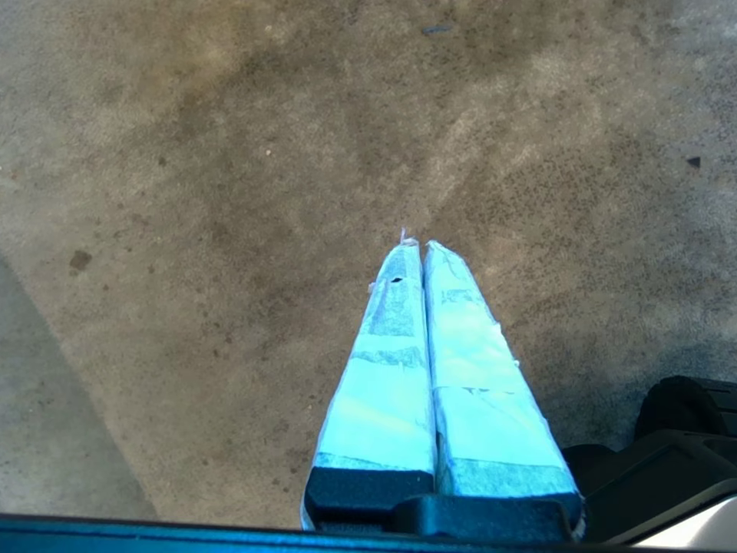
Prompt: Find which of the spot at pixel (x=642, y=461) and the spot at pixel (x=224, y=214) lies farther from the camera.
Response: spot at pixel (x=224, y=214)

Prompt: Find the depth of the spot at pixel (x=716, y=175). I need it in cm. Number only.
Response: 50.1

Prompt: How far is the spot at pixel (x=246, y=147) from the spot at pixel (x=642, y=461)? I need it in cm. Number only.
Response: 43.8

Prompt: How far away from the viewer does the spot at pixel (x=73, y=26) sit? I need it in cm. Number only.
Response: 48.8

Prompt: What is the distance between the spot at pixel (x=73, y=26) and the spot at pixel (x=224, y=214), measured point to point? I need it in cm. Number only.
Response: 23.0

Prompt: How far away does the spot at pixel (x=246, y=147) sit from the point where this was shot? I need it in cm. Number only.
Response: 50.2

